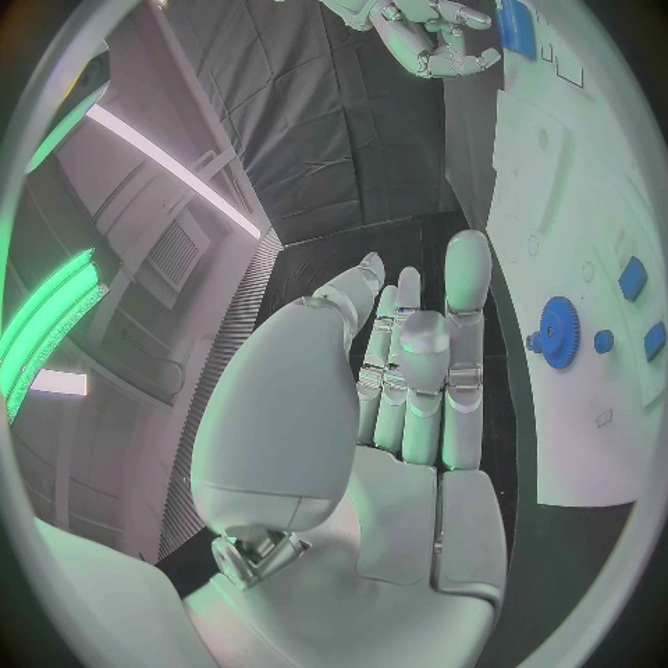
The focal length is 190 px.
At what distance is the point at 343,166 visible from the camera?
1.031 m

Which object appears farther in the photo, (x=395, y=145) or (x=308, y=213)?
(x=308, y=213)

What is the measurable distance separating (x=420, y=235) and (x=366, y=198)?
0.421 m

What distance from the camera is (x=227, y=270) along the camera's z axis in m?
1.796

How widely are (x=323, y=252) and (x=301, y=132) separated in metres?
0.686

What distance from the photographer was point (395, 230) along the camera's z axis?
1.182m

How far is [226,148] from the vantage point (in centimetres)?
190.9

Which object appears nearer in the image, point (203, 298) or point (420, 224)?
point (420, 224)

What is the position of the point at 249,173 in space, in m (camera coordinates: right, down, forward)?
(-0.634, -0.938, 1.089)

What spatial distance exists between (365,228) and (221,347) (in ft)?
4.359

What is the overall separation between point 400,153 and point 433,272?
0.623 metres

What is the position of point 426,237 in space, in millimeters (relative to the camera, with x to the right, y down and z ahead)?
(560, -497, 1058)

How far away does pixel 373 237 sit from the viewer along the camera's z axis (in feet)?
4.020

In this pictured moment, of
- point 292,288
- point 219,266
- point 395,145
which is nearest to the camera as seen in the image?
point 395,145

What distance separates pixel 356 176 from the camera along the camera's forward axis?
3.492ft

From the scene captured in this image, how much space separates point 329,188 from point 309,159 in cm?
21.0

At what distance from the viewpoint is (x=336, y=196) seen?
3.901 feet

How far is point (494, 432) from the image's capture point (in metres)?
0.498

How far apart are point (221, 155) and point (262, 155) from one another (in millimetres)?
1547

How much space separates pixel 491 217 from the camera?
24.6 cm

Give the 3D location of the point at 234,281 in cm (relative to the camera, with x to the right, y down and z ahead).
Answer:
(-108.1, -45.1, 178.3)

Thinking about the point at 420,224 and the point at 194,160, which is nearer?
the point at 420,224

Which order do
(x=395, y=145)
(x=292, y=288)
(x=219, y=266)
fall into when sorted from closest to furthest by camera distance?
(x=395, y=145)
(x=292, y=288)
(x=219, y=266)
